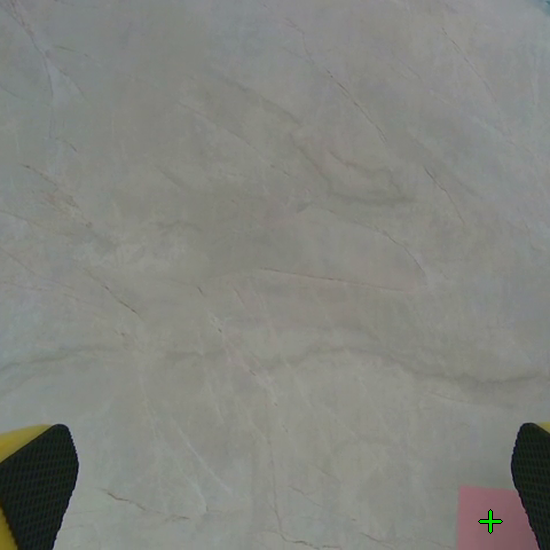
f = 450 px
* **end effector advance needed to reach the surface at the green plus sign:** 12.3 cm
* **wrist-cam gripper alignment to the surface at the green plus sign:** 13.2 cm to the right, then 20.0 cm down
